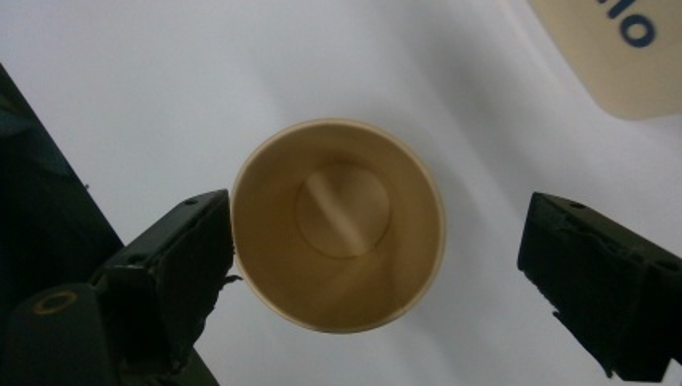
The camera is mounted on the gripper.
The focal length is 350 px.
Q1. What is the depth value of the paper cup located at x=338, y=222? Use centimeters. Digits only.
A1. 19.6

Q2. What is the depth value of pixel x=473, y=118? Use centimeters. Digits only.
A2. 19.5

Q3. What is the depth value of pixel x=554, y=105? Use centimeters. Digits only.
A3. 19.3

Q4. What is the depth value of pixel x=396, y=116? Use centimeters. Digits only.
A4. 19.6

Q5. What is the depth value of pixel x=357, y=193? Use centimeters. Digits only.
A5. 19.5

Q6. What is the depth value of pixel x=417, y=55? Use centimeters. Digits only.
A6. 19.5

